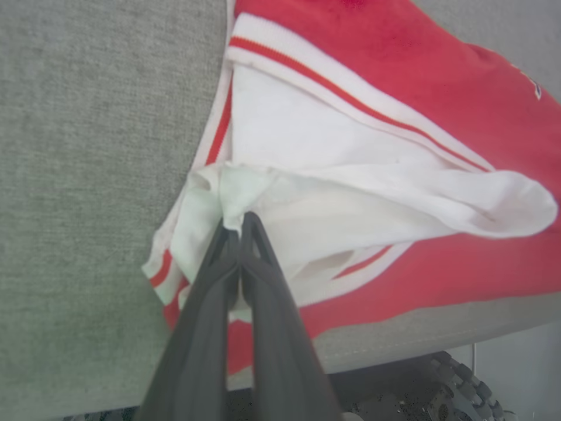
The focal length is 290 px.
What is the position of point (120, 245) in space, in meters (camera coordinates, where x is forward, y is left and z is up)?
(0.095, 0.056, -0.012)

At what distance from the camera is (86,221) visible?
89 millimetres

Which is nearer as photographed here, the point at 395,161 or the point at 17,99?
the point at 17,99

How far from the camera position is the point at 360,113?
0.454ft

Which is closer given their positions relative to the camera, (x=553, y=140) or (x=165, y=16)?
(x=165, y=16)

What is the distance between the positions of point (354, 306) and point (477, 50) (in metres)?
0.165

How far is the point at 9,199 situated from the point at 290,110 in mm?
105

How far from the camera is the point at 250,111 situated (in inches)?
4.49

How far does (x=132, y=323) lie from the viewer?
9.9 centimetres

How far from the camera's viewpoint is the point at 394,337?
172mm

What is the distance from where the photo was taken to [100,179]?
9.0cm

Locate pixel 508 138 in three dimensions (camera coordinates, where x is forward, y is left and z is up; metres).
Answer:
(0.192, -0.145, 0.046)

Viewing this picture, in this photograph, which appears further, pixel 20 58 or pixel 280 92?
pixel 280 92

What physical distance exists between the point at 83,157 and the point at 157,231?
1.37 inches

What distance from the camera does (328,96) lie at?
0.130 m

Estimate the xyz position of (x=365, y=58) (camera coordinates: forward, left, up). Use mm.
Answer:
(138, -40, 73)

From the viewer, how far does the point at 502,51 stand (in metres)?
0.209

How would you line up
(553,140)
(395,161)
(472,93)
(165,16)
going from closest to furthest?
1. (165,16)
2. (395,161)
3. (472,93)
4. (553,140)

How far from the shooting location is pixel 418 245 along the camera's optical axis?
0.529 ft

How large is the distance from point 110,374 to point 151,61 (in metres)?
0.113

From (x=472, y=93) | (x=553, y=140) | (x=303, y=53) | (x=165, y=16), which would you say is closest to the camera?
(x=165, y=16)

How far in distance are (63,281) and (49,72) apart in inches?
2.68

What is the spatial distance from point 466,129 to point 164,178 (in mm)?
170
